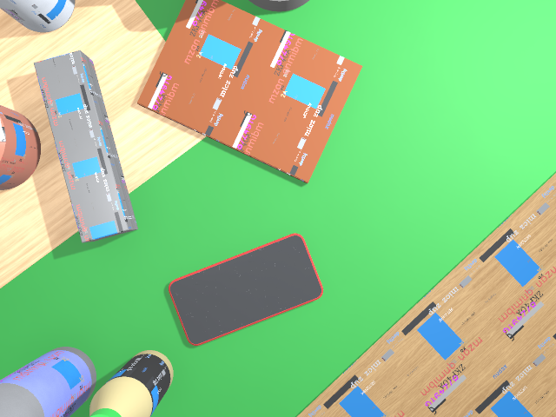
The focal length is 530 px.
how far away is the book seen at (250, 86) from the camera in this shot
54.8cm

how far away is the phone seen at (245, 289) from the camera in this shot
54.6cm

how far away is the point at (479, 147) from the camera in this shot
55.6cm

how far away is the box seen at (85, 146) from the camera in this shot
51.9cm

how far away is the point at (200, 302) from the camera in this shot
54.6cm

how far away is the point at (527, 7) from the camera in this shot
55.9cm

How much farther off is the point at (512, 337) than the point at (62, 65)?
77.0cm

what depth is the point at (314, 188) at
55.6cm

